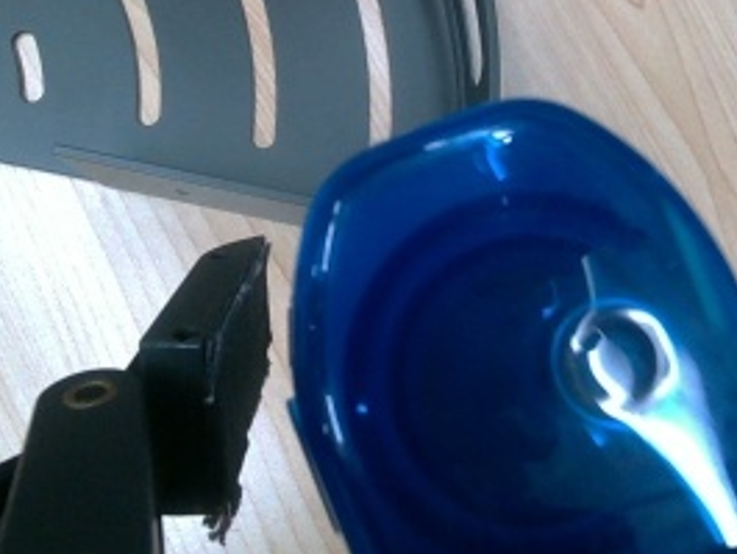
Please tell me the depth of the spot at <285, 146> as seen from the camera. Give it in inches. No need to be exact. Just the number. 8
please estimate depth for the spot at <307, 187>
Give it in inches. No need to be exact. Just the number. 8
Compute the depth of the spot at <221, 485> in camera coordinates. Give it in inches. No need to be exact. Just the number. 3
